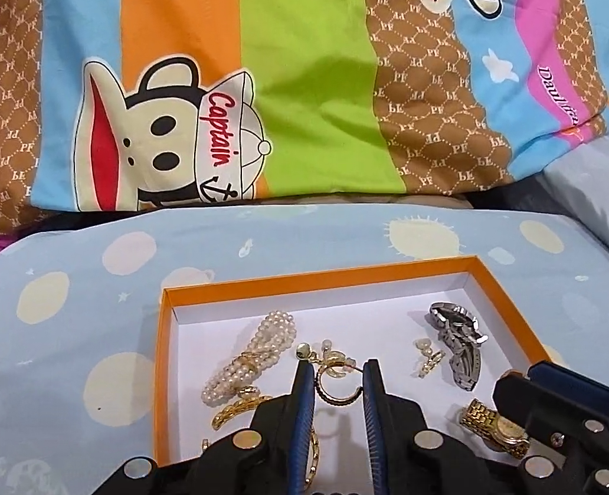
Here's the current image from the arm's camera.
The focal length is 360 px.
(1) Tell me the distance between the light blue planet-print cushion at (60,318) and the orange-rimmed white tray at (313,279). Tell me briefly.
Solution: About 18.1 cm, straight-line.
(2) Which one is more in the foreground, the orange-rimmed white tray at (313,279) or pixel (572,39)? Tell me briefly.
Solution: The orange-rimmed white tray at (313,279) is in front.
(3) distance camera the gold watch at (496,426)
Tell me briefly.
Solution: 15.2 cm or so.
(4) Work out how far the light blue planet-print cushion at (60,318) is from the camera's viewpoint. Tell me briefly.
Solution: I'd say 21.2 cm.
(5) Find the depth of the striped cartoon-monkey quilt at (277,40). Tell me briefly.
Solution: Estimated at 34.5 cm.
(6) Check if pixel (94,398) is closer to camera than pixel (450,470). Return a boolean.
Solution: false
